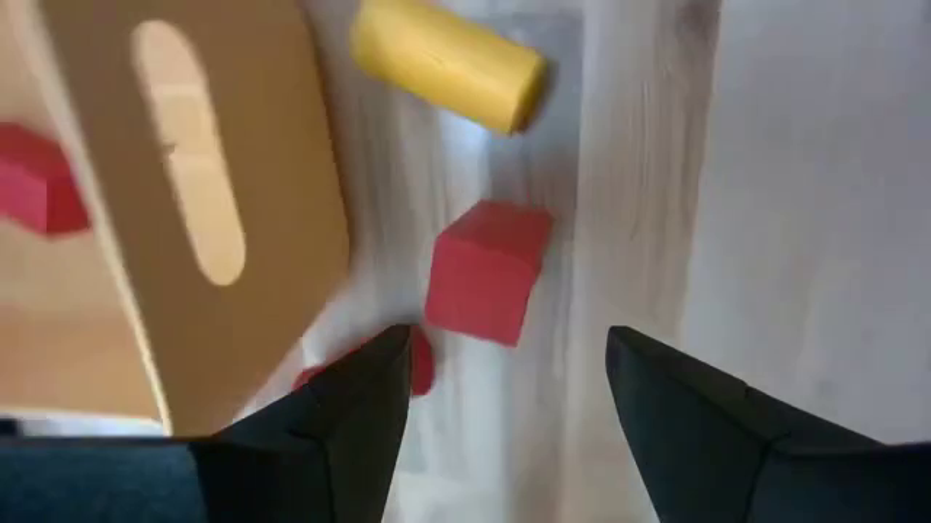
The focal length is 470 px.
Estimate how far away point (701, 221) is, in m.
0.178
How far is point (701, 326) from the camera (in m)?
0.193
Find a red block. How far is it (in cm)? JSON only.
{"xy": [489, 269], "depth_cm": 14.0}
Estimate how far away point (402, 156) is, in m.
0.195
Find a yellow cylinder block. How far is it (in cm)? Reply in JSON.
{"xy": [447, 66], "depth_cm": 15.3}
